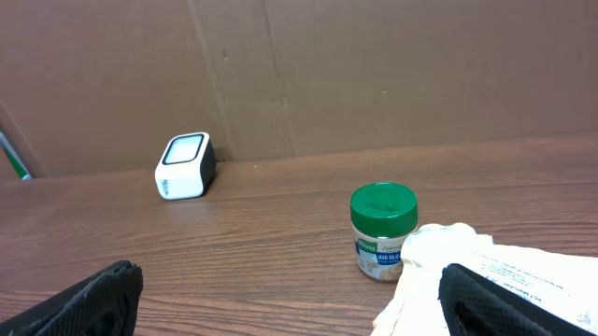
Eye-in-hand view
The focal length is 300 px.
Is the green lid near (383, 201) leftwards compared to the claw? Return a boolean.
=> false
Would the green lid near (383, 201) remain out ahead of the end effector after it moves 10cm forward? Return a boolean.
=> true
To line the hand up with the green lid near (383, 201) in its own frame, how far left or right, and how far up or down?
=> right by 8.6cm, then down by 8.6cm
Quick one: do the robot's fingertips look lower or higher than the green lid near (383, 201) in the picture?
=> lower
